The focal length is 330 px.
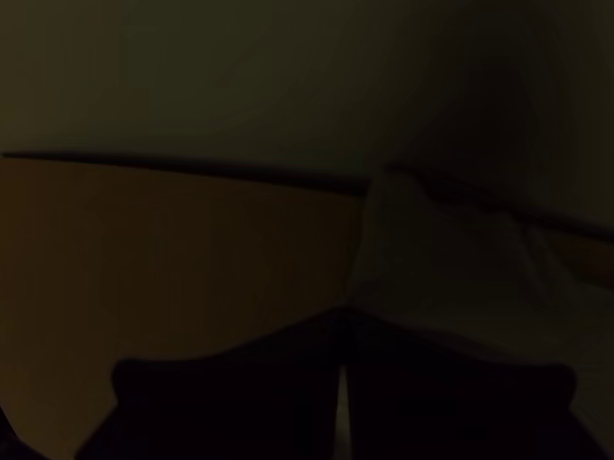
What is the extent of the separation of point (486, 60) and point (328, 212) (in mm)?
149

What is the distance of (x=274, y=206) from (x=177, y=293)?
0.088 meters

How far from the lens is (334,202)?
0.234m

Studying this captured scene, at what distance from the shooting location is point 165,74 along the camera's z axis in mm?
189

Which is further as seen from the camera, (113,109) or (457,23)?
(113,109)

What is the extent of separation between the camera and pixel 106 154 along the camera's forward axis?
0.832ft

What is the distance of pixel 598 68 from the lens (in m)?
0.141

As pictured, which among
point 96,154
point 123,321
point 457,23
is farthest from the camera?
point 96,154

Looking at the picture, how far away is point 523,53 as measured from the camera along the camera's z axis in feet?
0.500

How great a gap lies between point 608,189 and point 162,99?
1.432 ft

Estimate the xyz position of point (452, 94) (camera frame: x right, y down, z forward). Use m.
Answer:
(0.095, -0.092, 0.194)

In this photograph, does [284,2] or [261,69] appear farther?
[261,69]

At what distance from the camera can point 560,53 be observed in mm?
143

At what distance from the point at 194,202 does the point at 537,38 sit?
0.252 metres

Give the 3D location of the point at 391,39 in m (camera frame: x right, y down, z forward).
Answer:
(0.046, -0.109, 0.163)

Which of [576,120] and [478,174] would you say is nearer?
[576,120]

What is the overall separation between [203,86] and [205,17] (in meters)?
0.053

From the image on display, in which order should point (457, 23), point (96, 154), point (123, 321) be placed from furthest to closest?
point (96, 154), point (123, 321), point (457, 23)

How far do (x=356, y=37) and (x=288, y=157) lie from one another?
115 mm

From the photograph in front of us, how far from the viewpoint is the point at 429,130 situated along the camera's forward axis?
0.224 m

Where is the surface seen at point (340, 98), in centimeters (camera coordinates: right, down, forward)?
(2.1, -8.7, 20.7)

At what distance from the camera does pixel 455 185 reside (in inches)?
10.44

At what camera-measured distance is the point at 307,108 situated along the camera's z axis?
216 mm
